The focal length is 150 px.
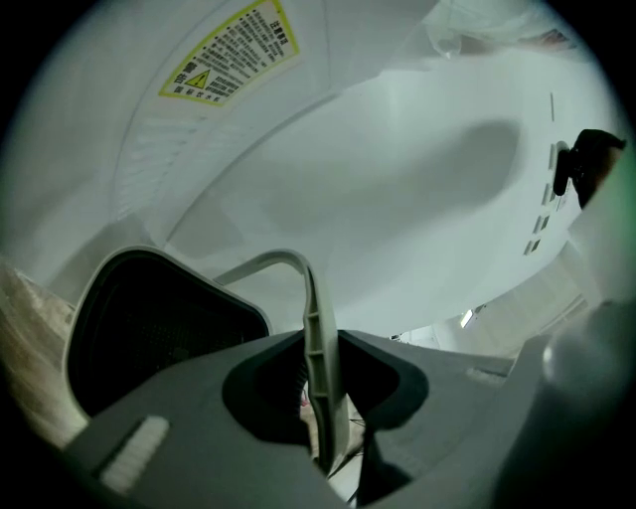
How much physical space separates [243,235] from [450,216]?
47.7cm

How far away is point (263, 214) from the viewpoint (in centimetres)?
28.9

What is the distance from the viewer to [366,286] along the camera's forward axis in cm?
42.9

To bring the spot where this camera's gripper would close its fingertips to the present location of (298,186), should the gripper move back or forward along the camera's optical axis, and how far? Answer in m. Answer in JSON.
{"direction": "forward", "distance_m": 0.143}

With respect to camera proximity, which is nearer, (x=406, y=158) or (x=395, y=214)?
(x=406, y=158)

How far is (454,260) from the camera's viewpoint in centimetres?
35.7

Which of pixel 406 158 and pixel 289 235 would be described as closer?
pixel 406 158

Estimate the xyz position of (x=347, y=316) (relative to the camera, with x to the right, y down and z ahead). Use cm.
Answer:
(10.8, 23.5, 55.1)

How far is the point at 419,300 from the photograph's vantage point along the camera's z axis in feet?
1.591

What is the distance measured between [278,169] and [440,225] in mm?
362

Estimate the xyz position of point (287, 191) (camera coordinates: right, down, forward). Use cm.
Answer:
(-5.8, -11.8, 25.9)

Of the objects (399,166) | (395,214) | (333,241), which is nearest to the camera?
(399,166)

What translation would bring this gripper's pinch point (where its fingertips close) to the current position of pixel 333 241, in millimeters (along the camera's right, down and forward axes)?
(23, -86, 217)

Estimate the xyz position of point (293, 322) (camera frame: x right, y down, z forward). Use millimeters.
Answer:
(-107, 279, 590)

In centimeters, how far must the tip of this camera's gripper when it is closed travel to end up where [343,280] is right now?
30.8

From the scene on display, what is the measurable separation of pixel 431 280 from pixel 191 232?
28.06 inches

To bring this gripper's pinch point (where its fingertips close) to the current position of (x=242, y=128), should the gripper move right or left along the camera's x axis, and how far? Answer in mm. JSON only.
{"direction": "left", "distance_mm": 131}

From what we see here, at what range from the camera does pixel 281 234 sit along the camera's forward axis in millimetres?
320

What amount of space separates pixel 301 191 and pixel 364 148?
129 mm

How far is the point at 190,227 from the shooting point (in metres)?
0.307

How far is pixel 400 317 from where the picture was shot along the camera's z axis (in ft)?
1.869

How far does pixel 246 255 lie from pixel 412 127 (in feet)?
1.444

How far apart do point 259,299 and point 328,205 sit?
400 mm

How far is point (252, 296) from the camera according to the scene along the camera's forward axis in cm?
48.3

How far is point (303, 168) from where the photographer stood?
0.232m

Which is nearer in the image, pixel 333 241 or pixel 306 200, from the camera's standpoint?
pixel 306 200

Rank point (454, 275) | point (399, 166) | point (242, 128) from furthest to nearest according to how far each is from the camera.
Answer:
point (454, 275) > point (399, 166) > point (242, 128)
